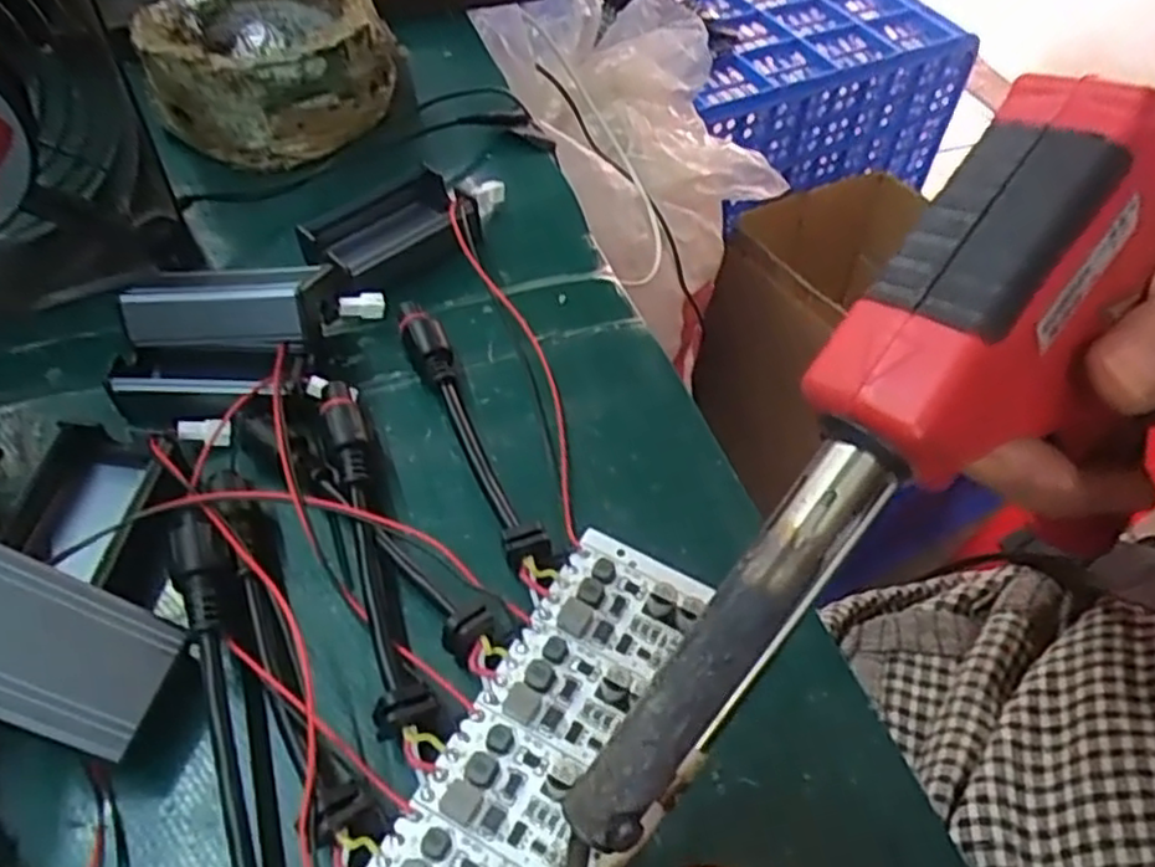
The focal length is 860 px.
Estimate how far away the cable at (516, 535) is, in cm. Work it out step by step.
Edges: (407, 302), (547, 589)
True size ≈ 8.6 cm
Apparent size = √((547 - 407)² + (589 - 302)²) = 319 px
Depth = focal length × true size / apparent size = 860 × 8.6 / 319 = 23.2 cm
